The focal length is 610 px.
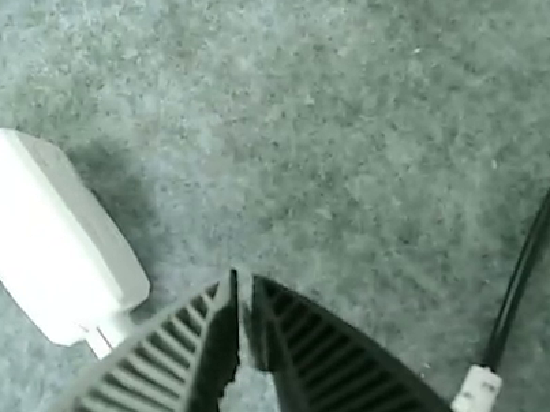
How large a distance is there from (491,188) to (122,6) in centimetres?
10.8

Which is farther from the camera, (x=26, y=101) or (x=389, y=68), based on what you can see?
(x=26, y=101)

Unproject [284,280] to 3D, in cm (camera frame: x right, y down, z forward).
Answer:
(0.2, 1.9, 15.5)

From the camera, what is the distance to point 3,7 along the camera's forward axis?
174mm

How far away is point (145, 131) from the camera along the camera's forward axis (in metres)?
0.164

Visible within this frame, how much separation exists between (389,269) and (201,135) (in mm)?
59

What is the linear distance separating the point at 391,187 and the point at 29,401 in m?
0.110

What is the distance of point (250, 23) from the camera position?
0.524 ft

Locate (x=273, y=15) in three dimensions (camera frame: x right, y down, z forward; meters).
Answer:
(0.000, -0.049, 0.158)

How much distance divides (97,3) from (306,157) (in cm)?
7.1

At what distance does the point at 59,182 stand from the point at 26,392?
0.060 metres

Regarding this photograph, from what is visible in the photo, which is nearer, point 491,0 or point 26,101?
point 491,0

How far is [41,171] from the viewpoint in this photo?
0.144 meters

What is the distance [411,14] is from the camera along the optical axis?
0.151 metres

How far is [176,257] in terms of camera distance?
0.161 meters

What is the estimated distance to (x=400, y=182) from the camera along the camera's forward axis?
15.0 cm

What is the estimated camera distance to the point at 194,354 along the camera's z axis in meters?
0.100

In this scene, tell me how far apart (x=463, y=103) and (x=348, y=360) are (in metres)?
0.078

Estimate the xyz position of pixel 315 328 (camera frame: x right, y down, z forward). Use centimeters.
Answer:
(0.7, 2.1, 10.6)

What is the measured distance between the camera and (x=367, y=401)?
0.291 ft
